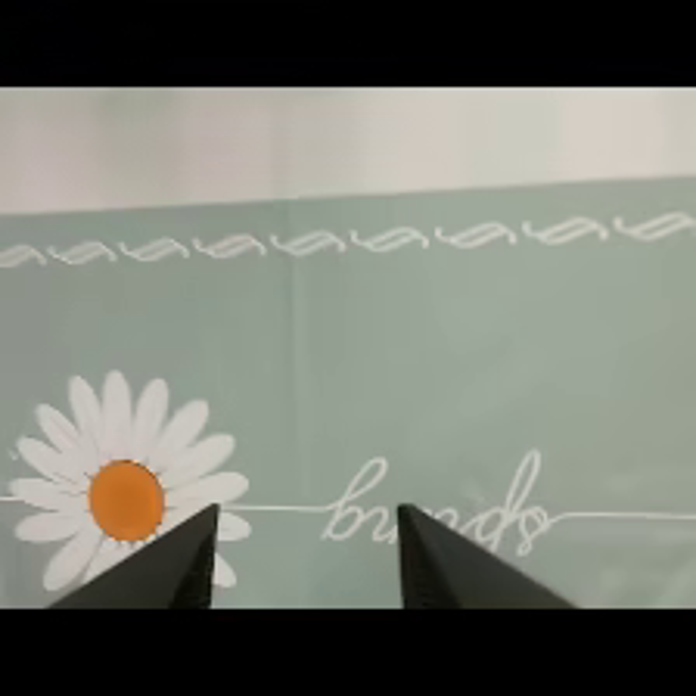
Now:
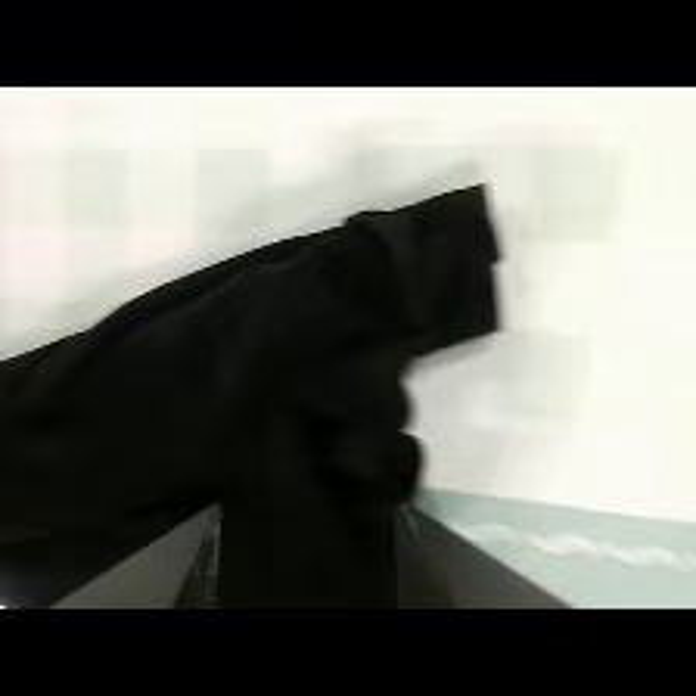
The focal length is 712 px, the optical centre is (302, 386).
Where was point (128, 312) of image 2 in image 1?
out of view
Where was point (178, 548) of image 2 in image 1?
on the gripper
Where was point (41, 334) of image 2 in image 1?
out of view
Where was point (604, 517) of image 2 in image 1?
[618, 216]
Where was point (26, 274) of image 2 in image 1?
out of view
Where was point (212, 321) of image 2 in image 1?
out of view
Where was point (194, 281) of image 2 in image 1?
out of view
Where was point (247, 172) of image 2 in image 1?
out of view
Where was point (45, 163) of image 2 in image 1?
out of view
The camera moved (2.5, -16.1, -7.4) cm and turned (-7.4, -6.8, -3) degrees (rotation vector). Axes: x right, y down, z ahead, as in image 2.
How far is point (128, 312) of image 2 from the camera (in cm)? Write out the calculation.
Same point in image 1: out of view, so can't triangulate
Depth ≈ 35.8 cm
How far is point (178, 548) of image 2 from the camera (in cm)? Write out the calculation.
Same point in image 1: it moves with the camera, so can't triangulate
Depth ≈ 16.0 cm
